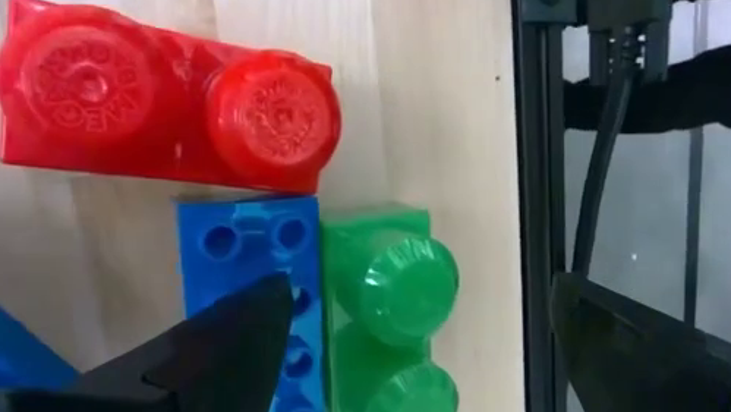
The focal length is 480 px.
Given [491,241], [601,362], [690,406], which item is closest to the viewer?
[690,406]

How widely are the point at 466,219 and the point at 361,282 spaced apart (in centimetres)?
6.5

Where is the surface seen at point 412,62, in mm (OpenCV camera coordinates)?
(14, -42, 139)

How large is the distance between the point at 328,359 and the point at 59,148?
0.071 metres

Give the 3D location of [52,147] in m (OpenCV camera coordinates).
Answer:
(-0.055, -0.010, 0.085)

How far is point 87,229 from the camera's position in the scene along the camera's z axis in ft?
0.365

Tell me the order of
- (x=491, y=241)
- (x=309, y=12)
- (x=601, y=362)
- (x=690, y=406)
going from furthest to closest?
(x=491, y=241) → (x=309, y=12) → (x=601, y=362) → (x=690, y=406)

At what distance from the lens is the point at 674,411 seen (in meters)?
0.066

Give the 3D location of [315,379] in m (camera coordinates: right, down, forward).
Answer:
(-0.012, 0.041, 0.112)

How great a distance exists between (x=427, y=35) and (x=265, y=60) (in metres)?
0.064

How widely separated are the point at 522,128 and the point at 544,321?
7.3cm

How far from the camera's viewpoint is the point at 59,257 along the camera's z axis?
4.32 inches

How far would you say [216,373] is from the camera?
68 millimetres

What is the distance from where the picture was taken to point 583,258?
0.171 m

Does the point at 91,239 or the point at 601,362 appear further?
the point at 91,239

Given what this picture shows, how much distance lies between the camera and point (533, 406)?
0.180 meters

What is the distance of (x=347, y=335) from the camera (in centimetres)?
11.2

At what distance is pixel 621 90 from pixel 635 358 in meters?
0.092

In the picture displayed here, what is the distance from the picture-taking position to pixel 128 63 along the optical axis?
0.276ft

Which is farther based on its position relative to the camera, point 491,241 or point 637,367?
point 491,241

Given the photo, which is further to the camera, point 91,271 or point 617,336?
point 91,271

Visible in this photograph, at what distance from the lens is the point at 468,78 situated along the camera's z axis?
14.8 centimetres

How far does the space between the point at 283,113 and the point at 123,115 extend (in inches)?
1.10
